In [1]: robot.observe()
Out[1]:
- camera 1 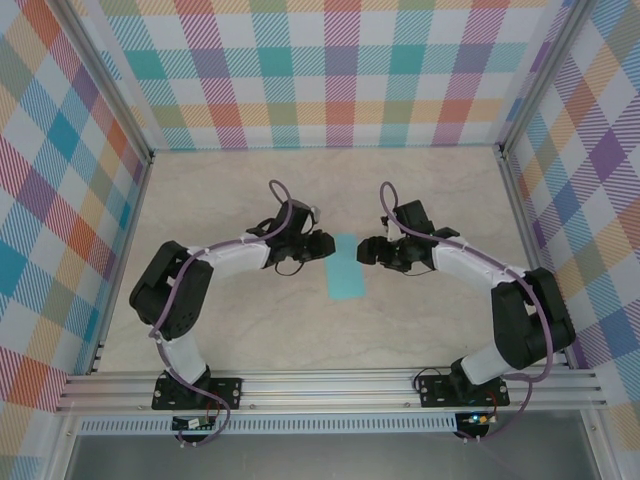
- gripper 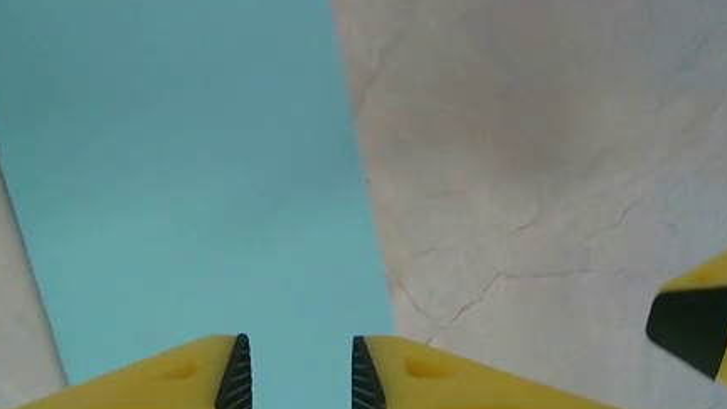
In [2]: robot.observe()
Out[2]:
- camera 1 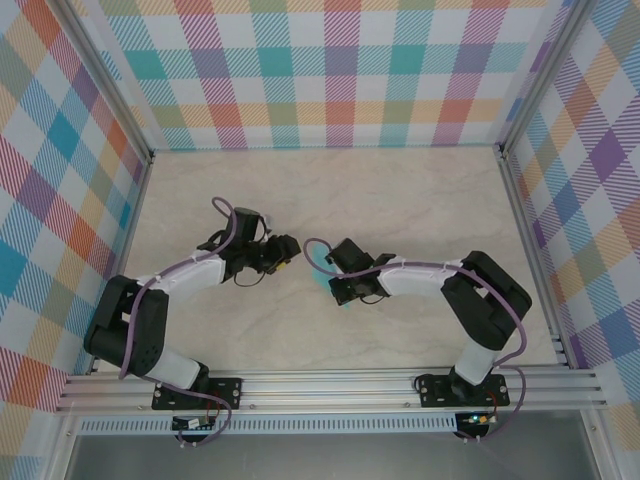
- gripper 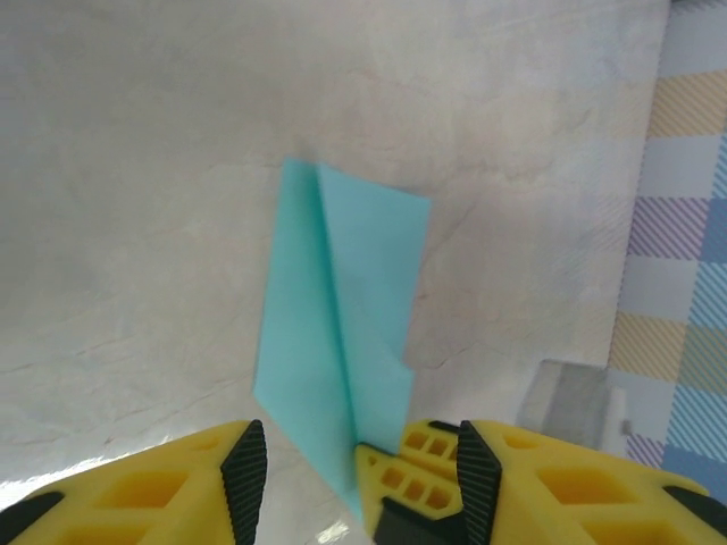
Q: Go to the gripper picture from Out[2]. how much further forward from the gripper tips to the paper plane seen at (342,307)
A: 4.5 in in the pointing direction.
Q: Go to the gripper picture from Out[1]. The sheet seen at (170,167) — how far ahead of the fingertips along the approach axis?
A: About 2.6 in, forward only.
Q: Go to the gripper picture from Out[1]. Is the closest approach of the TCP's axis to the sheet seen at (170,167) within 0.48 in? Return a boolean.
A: false
